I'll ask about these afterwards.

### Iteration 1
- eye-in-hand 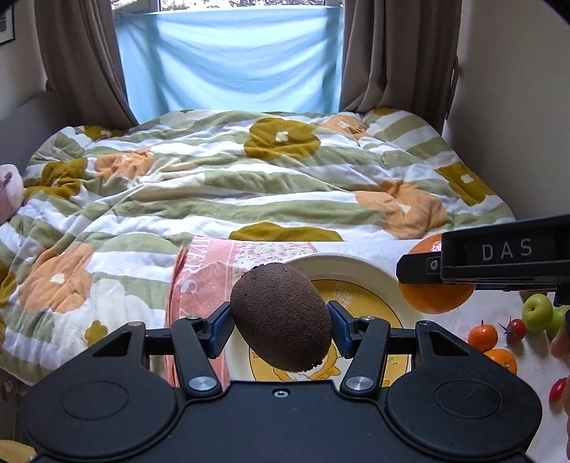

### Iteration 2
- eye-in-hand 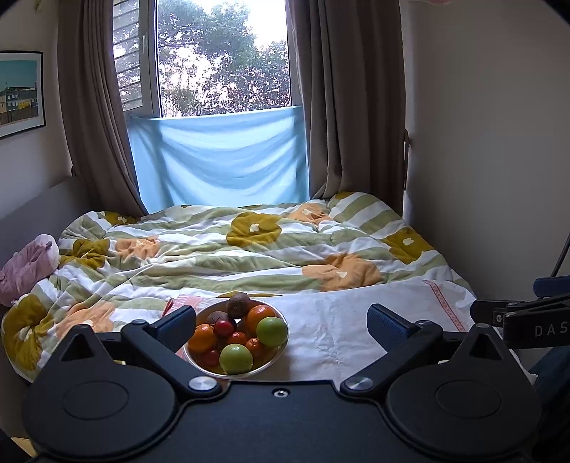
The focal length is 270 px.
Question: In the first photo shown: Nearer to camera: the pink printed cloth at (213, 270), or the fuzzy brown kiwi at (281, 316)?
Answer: fuzzy brown kiwi

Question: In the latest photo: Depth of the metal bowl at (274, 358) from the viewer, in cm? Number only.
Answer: 41.0

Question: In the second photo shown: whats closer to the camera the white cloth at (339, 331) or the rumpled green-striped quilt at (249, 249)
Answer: white cloth

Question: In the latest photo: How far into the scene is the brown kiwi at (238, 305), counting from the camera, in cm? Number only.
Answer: 49.2

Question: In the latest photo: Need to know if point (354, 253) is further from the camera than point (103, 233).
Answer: No

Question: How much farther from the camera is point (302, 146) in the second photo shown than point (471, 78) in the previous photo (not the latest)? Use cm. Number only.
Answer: 75.8

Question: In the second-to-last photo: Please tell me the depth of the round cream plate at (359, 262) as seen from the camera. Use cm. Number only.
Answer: 28.4

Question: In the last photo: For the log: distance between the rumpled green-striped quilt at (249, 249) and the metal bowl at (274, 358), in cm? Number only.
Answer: 73.9

